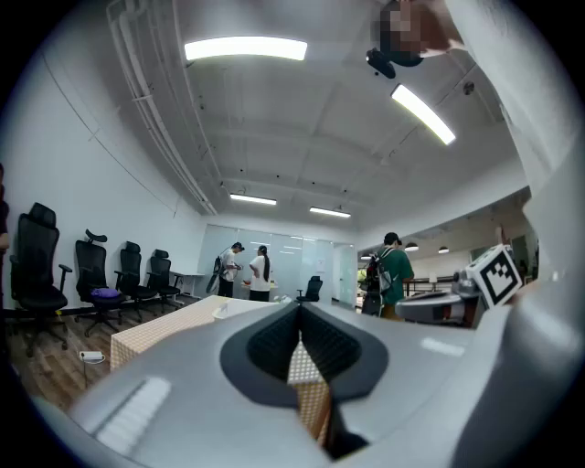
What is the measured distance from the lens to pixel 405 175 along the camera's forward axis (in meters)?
2.86

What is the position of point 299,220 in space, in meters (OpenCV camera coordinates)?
(0.121, -0.404, 4.587)

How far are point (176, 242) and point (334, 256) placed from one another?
15.594 ft

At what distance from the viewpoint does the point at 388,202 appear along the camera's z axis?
141.93 inches

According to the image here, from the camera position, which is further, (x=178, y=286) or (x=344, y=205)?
(x=344, y=205)

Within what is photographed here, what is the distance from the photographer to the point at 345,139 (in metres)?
2.42

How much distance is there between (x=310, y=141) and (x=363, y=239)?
370.0cm

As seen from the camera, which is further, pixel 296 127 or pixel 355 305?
pixel 355 305

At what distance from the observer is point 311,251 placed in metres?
4.34

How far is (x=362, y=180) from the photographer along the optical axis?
11.375 feet

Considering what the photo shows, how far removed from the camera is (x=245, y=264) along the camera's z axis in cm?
379.3

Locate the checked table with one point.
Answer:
(156, 334)

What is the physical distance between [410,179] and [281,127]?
3.37 metres

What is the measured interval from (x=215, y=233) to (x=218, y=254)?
66.5 centimetres

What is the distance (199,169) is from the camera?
3.11 m

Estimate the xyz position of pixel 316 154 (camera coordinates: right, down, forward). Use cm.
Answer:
(47.3, -178.6, 284.9)

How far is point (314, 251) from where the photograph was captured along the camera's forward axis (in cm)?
436.7

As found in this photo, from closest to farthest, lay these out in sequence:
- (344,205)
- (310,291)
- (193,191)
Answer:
(193,191)
(310,291)
(344,205)
